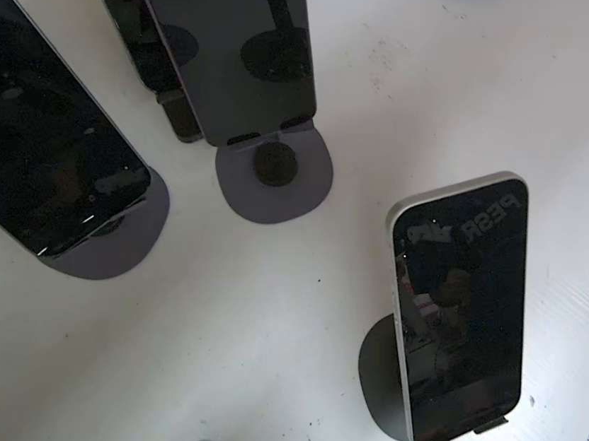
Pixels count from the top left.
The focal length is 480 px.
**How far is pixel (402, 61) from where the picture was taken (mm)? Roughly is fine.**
Around 400 mm.

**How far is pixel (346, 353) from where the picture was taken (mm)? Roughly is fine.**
Around 331 mm.

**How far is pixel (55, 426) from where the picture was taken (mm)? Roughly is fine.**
Around 327 mm.

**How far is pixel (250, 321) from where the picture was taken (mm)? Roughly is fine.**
Around 340 mm.

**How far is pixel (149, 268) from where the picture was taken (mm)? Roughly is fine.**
Around 353 mm.

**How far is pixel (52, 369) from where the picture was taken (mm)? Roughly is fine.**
Around 337 mm.

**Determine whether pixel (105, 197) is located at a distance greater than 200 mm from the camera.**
Yes.

